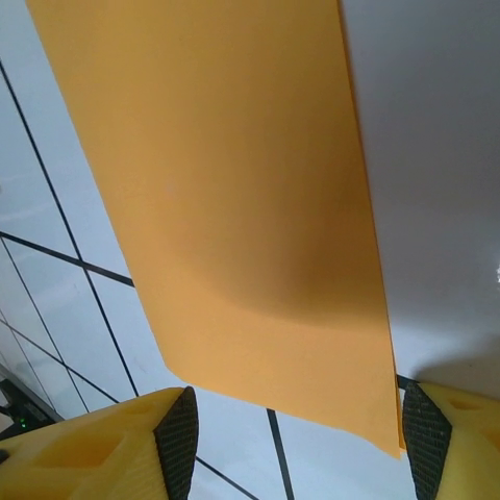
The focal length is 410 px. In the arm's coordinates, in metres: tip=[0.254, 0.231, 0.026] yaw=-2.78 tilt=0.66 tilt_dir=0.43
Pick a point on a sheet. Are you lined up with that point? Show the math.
Sheet: at (240, 198)
Going straight down, the gripper lands at: (337, 366)
Offset right in the picture ≈ -0.028 m
Offset up in the picture ≈ 0.039 m
Picture right, in the arm's axes = (cos(yaw), sin(yaw)) = (cos(-2.78), sin(-2.78)) = (-0.935, -0.354)
Picture up, in the arm's axes = (-sin(yaw), cos(yaw)) = (0.354, -0.935)
Move = offset right * picture right + offset up * picture up = -0.028 * (-0.935, -0.354) + 0.039 * (0.354, -0.935) = (0.040, -0.027) m
New position = tip + move = (0.254, 0.231) + (0.040, -0.027) = (0.294, 0.204) m
Distance to move = sqrt(0.040^2 + (-0.027)^2) = 0.048 m
Lined up (within 0.02 m)? 0.048 >= 0.02, so no
